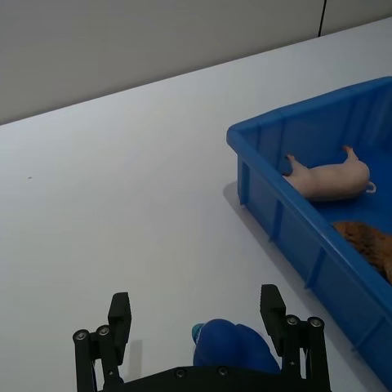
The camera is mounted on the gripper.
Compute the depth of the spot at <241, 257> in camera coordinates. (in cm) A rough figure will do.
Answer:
26 cm.
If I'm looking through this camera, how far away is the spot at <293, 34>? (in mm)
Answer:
Roughly 528 mm.
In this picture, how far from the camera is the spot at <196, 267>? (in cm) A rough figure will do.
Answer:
I'd say 25 cm.
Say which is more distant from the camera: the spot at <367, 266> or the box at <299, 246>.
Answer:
I think the box at <299, 246>.
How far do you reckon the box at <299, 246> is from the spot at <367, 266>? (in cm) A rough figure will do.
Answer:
I get 6 cm.
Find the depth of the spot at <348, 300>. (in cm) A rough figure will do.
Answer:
It's 19 cm away.
